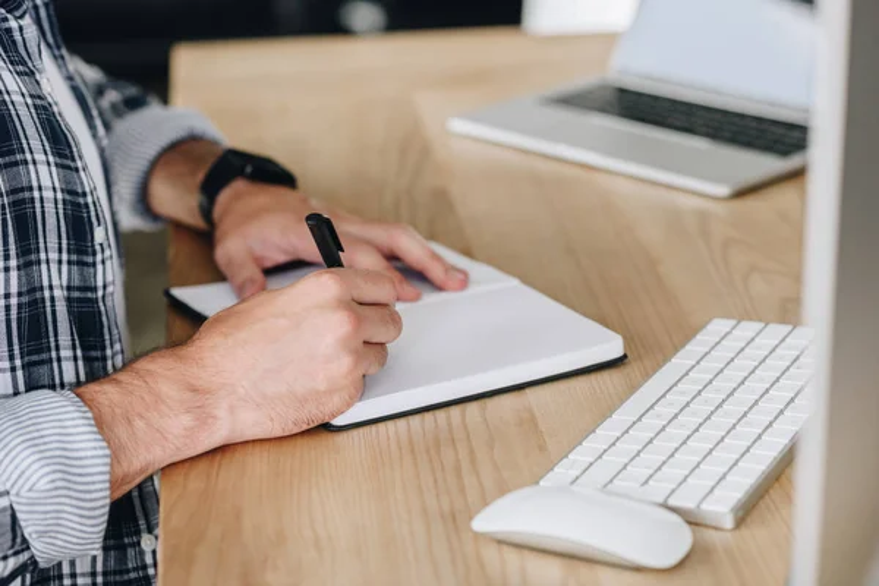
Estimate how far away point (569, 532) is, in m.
0.94
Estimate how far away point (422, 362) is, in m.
1.15
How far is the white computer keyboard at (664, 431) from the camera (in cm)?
104.2
